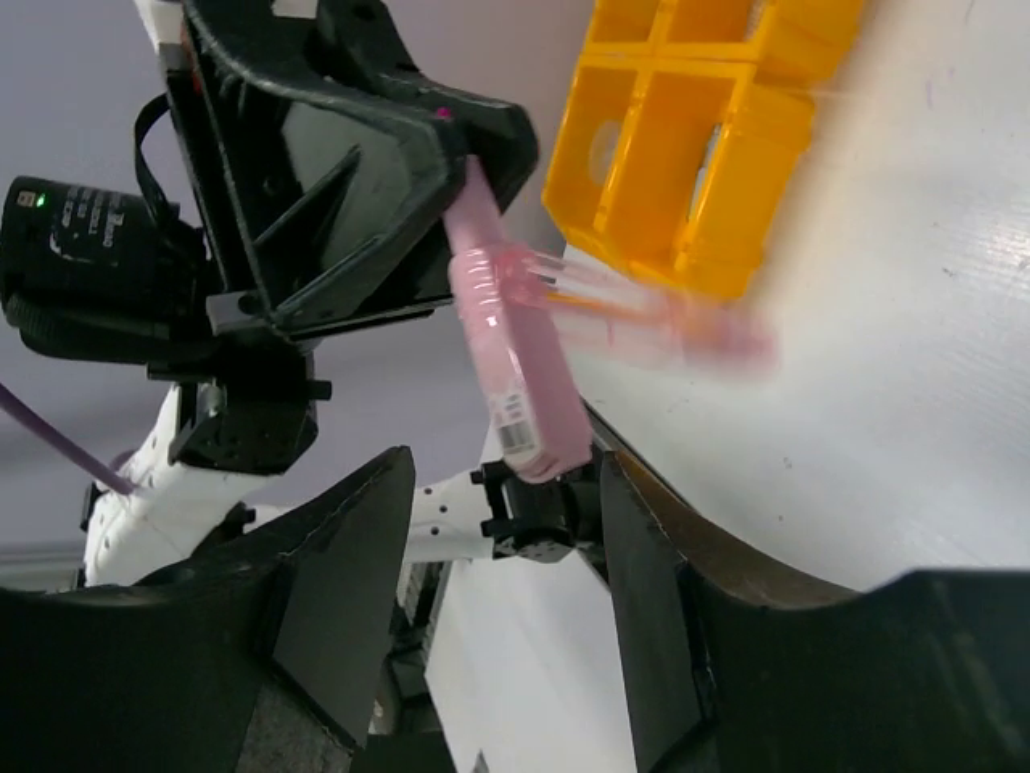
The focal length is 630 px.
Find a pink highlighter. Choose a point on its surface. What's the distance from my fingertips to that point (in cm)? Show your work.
Where the fingertips would meet: pixel (503, 463), depth ≈ 14.9 cm
Pink highlighter: pixel (538, 414), depth ≈ 12.0 cm
Forward = object depth − fingertip depth = 12.0 − 14.9 = -2.9 cm
Right of the fingertips ≈ 0.8 cm
Down from the fingertips ≈ -1.3 cm
Total distance = √(forward² + right² + down²) = √((-2.9)² + 0.8² + (-1.3)²) = 3.3 cm
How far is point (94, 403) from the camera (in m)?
0.653
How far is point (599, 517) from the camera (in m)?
0.568
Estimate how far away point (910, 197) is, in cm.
38.3
